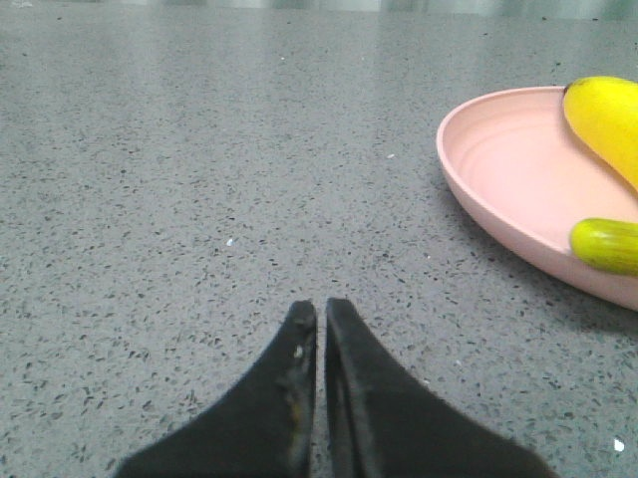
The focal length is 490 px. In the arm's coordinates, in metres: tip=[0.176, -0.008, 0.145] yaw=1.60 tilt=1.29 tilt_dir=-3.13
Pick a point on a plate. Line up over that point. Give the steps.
Plate: pixel (509, 169)
Where the gripper would land: (305, 450)
Offset right in the picture ≈ 0.110 m
Offset up in the picture ≈ 0.163 m
Picture right, in the arm's axes = (cos(yaw), sin(yaw)) = (cos(1.60), sin(1.60)) = (-0.029, 1.000)
Picture up, in the arm's axes = (-sin(yaw), cos(yaw)) = (-1.000, -0.029)
Move = offset right × picture right + offset up × picture up = 0.110 × (-0.029, 1.000) + 0.163 × (-1.000, -0.029) = (-0.166, 0.105) m
Target = tip + move = (0.176, -0.008) + (-0.166, 0.105) = (0.010, 0.097) m
Length of the move = √((-0.166)² + 0.105²) = 0.196 m
Lined up to begin with (within 0.02 m)? 0.196 ≥ 0.02, so no
